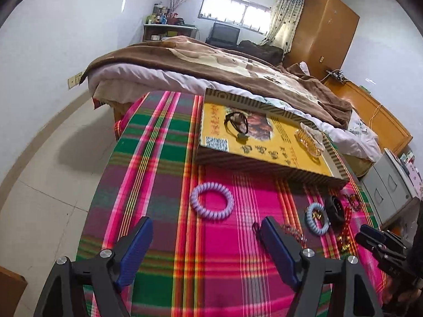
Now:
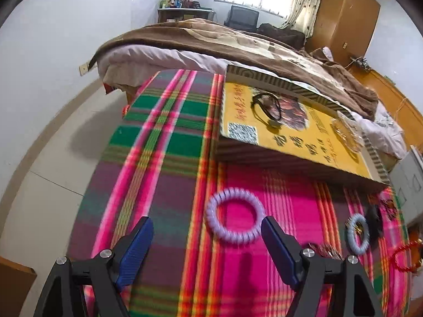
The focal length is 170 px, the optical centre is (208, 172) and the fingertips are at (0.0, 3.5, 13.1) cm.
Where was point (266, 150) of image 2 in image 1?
[235, 156]
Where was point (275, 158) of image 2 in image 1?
[242, 162]
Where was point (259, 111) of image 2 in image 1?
[230, 127]
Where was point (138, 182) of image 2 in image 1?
[139, 179]
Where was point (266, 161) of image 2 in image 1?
[235, 164]
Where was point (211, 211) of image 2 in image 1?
[194, 197]
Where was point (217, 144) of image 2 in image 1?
[197, 152]
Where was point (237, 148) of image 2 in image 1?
[212, 155]
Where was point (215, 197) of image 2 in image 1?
[197, 188]
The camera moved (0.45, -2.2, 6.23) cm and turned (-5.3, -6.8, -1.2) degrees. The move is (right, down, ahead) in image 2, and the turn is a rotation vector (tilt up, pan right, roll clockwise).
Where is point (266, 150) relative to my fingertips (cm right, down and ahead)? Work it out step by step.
Same point in image 1: (235, 156)
Lens distortion: too large to triangulate
Estimated depth ≈ 15.5 cm
Right of the camera ≈ 5.5 cm
Down from the camera ≈ -2.1 cm
Offset = (right, down, depth) − fingertips = (5.5, -2.1, 15.5) − (0.0, 3.5, 13.1) = (5.5, -5.6, 2.4) cm
Between the fingers? no
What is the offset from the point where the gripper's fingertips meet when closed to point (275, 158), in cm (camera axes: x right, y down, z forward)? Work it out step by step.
Same point in image 1: (242, 162)
Lens distortion: too large to triangulate
Estimated depth ≈ 16.3 cm
Right of the camera ≈ 6.8 cm
Down from the camera ≈ -1.4 cm
Offset = (right, down, depth) − fingertips = (6.8, -1.4, 16.3) − (0.0, 3.5, 13.1) = (6.8, -4.9, 3.2) cm
Between the fingers? no
